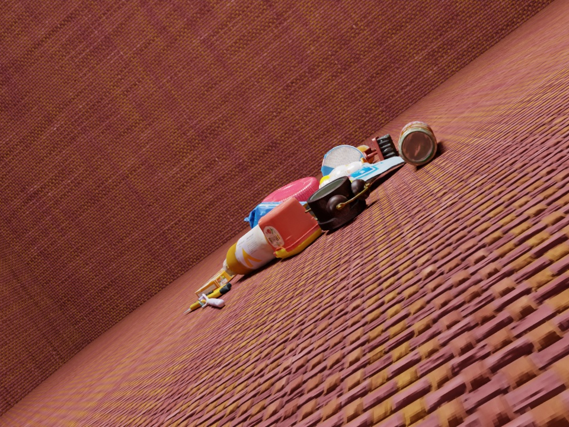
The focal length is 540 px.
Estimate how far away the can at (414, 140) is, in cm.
87.1
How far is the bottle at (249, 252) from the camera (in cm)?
102.2
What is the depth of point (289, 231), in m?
0.864
